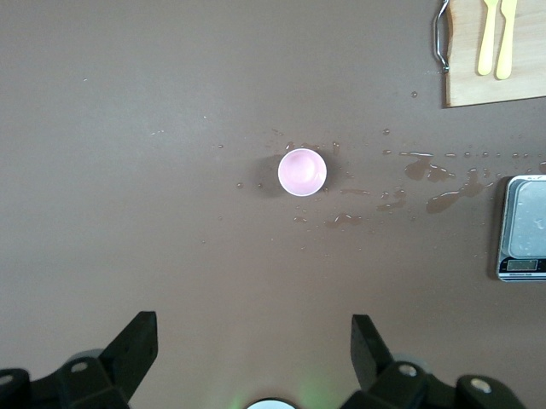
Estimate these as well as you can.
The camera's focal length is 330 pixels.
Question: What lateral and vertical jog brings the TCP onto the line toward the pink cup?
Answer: 0.056 meters to the right; 0.095 meters up.

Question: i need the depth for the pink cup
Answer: 0.575 meters.

